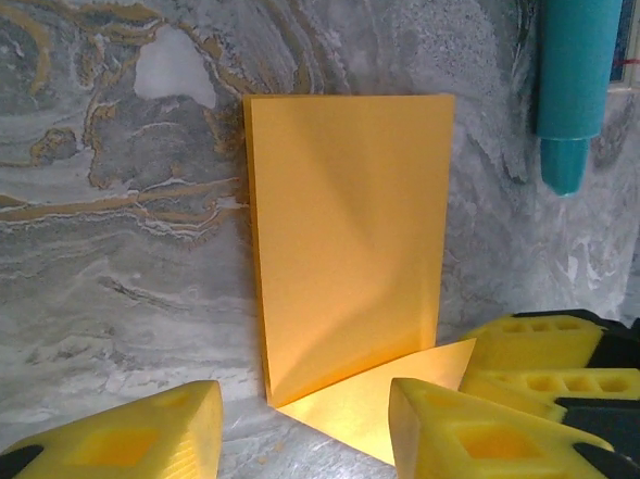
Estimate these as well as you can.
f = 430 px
[request] What planar nudge makes the fingers point straight at the teal tube @ (580, 70)?
[reply] Right by 14.4 cm and up by 5.8 cm.
[request] how far till the fingertips are even with the teal tube @ (580, 70)
[reply] 17.0 cm.
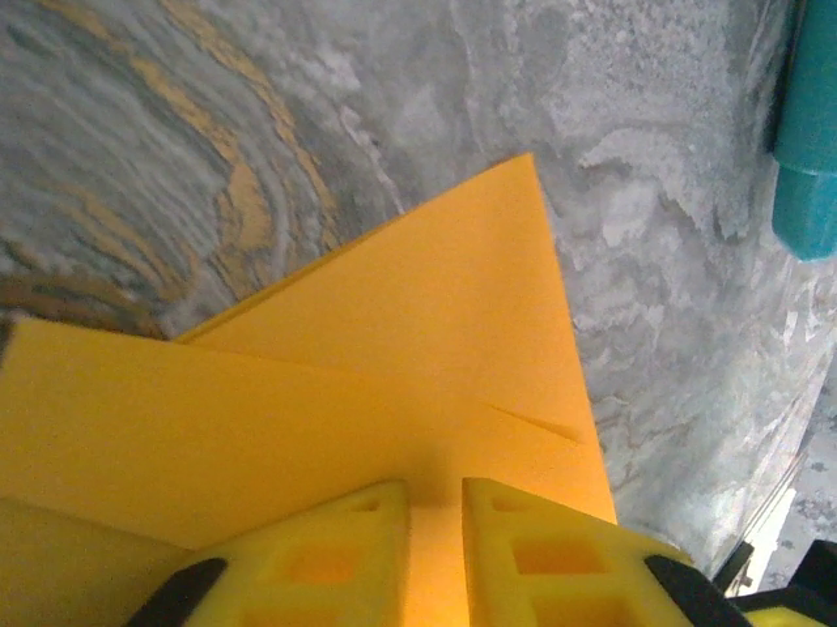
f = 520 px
[request] What planar nudge makes the fingers point straight at the teal tube @ (814, 144)?
[reply] Right by 11.7 cm and up by 5.2 cm.
[request] how far till the fingertips are even with the teal tube @ (814, 144)
[reply] 9.6 cm.
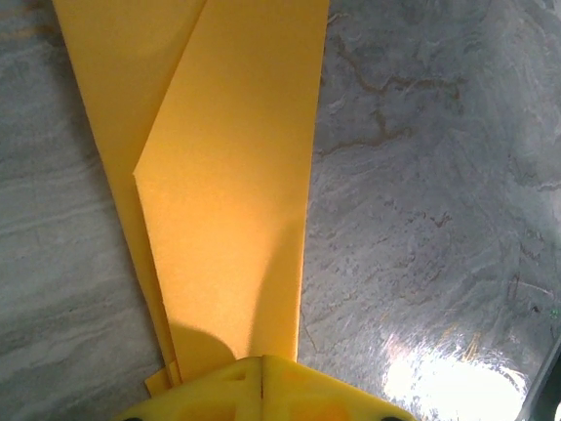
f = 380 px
[request] What planar nudge makes the fingers point straight at the long folded paper @ (230, 195)?
[reply] Left by 0.6 cm and up by 4.3 cm.
[request] how far till the fingertips are even with the long folded paper @ (230, 195)
[reply] 1.0 cm.
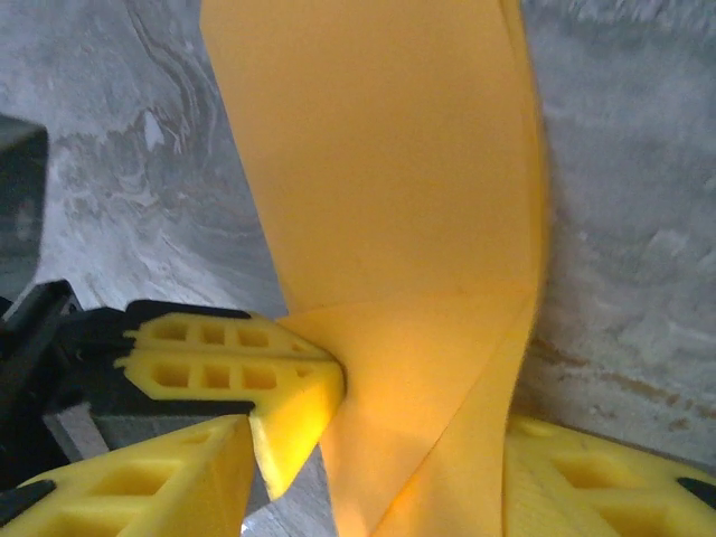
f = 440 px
[request] What planar nudge makes the fingers point straight at the paper @ (393, 200)?
[reply] Right by 0.8 cm and up by 3.9 cm.
[request] how far till the fingertips are even with the paper @ (393, 200)
[reply] 4.1 cm.
